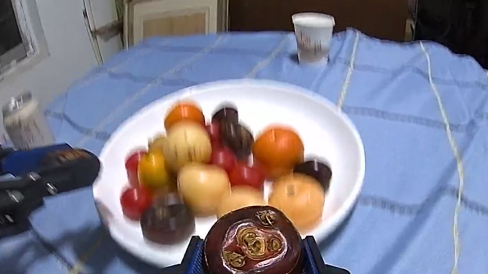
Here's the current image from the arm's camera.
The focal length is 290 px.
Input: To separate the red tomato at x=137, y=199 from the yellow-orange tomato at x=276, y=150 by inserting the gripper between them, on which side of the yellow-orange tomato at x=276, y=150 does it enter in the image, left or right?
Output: left
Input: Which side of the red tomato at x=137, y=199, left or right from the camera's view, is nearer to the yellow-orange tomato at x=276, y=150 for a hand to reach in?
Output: right
